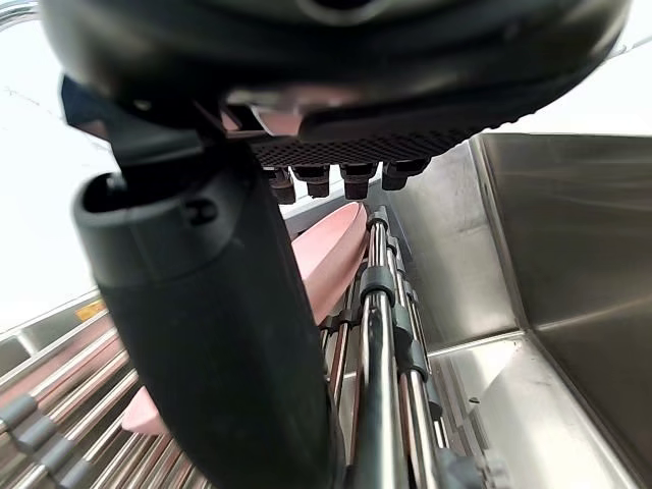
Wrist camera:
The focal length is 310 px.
Query: Which has the larger depth value, pixel (631, 315) or pixel (386, 427)? Tell me briefly.
Result: It would be pixel (631, 315).
Query: Which one is farther, camera-wise: pixel (295, 141) or pixel (24, 414)? Tell me briefly.
Result: Pixel (24, 414), I'd say.
Query: Pixel (381, 147) vs pixel (497, 376), which is nearer the lens? Tell me briefly.
Result: Going with pixel (381, 147).
Query: Quick one: depth of pixel (466, 174)? Tell me briefly.
Result: Maybe 0.267 m.
